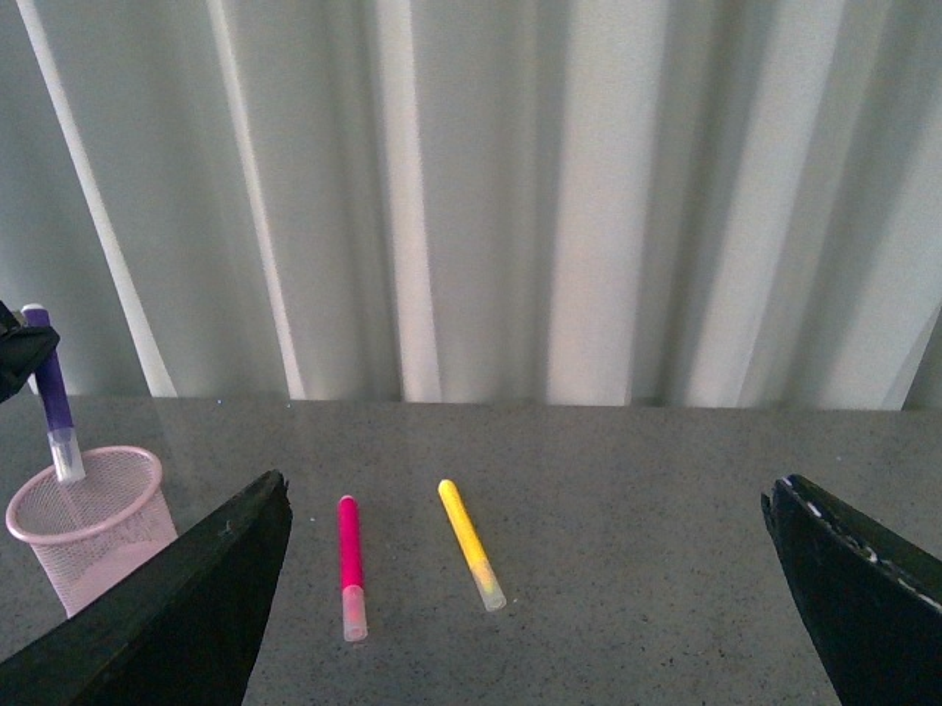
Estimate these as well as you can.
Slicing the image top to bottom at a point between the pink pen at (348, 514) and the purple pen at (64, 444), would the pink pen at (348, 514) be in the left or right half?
Right
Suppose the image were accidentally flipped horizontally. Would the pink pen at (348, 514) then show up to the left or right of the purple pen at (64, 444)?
Left
